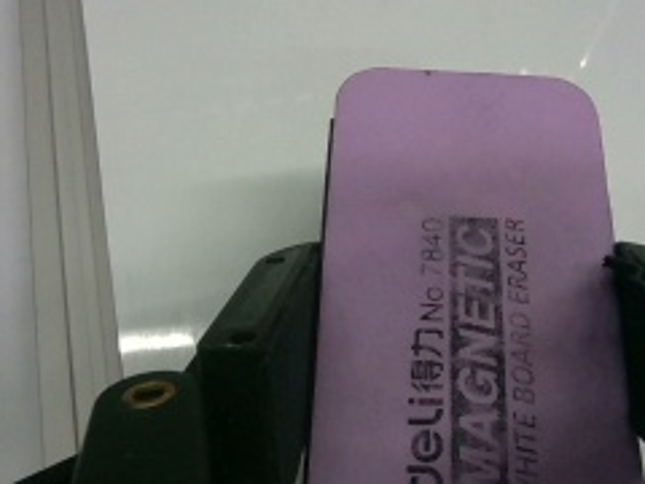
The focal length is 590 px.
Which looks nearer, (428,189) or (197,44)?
(428,189)

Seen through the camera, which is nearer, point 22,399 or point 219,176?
point 22,399

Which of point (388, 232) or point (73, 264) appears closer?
point (388, 232)

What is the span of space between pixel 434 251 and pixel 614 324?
0.029 m

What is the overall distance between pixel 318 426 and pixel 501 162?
0.051 meters

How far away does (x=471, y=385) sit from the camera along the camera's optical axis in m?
0.079

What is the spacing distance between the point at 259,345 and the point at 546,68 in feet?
0.553

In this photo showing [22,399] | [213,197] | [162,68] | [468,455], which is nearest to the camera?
[468,455]

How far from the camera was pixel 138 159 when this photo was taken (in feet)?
0.574

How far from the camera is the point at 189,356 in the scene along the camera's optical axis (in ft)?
0.483

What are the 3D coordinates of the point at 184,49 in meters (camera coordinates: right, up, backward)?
(-0.043, 0.061, -0.196)

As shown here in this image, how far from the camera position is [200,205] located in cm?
16.8

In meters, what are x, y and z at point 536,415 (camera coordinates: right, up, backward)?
(0.030, -0.024, -0.077)

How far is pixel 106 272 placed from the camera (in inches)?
6.18

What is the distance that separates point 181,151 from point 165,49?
0.133 feet

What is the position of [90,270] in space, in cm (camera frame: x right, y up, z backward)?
(-5.8, -0.7, -15.7)

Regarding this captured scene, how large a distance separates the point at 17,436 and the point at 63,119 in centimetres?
8.8

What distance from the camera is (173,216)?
0.166 m

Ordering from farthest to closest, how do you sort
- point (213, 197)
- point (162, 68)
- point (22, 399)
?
1. point (162, 68)
2. point (213, 197)
3. point (22, 399)

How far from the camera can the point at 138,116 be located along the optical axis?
0.183m

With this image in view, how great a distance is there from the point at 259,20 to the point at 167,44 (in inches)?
1.20

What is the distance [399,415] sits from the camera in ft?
0.257

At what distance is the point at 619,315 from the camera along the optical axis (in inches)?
3.21
